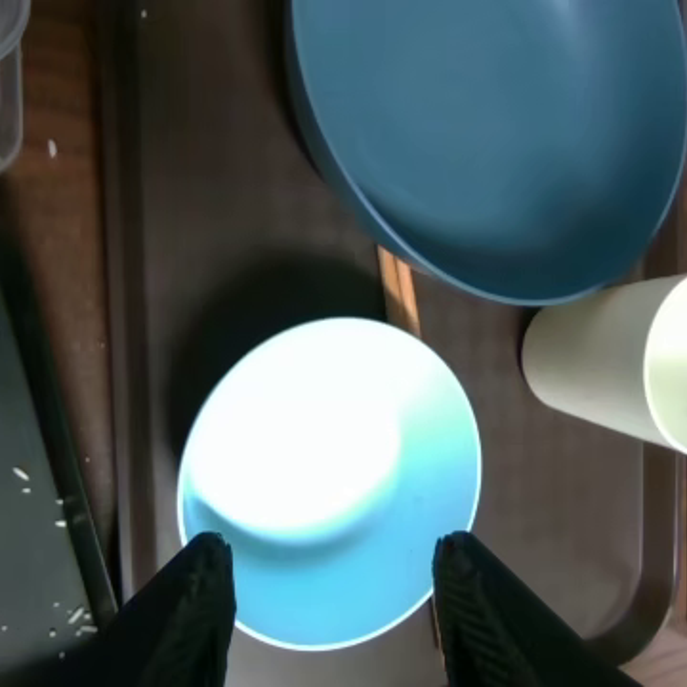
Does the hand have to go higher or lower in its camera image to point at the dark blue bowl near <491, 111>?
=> Up
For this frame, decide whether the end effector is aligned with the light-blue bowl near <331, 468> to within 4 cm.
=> No
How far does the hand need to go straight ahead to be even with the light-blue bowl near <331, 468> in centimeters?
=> Approximately 14.5 cm
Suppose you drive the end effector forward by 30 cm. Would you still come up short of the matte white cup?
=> No
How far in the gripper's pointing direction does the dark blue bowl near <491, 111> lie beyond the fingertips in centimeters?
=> Approximately 24.6 cm
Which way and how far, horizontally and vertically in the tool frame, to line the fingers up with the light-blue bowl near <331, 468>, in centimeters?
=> Right by 0.1 cm, then down by 9.2 cm
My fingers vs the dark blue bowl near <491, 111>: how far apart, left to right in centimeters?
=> Right by 7.8 cm
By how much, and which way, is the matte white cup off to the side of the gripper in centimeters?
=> Right by 11.9 cm
